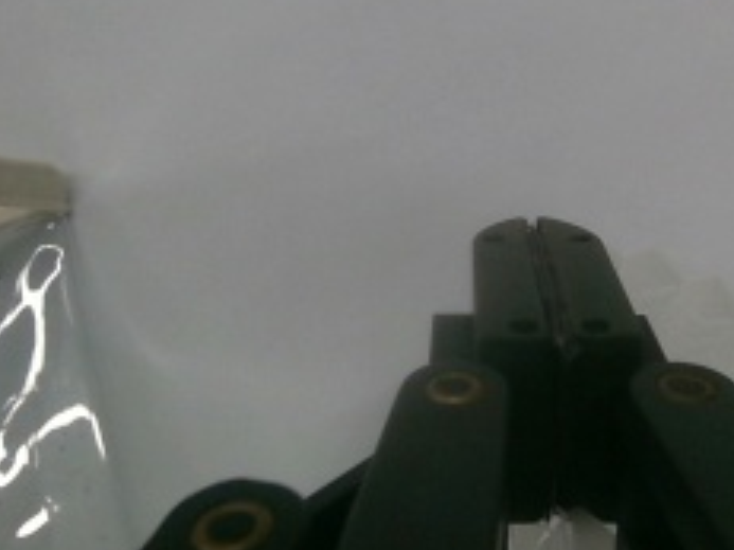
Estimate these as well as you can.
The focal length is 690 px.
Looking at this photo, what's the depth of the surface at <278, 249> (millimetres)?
Around 170 mm

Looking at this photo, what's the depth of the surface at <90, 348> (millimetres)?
Around 166 mm

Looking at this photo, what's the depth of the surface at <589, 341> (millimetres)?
Around 77 mm

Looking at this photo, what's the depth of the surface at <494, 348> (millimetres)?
Around 81 mm

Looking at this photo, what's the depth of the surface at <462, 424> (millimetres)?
Around 68 mm

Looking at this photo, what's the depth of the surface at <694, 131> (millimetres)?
Around 174 mm

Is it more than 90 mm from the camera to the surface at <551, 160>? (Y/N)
Y

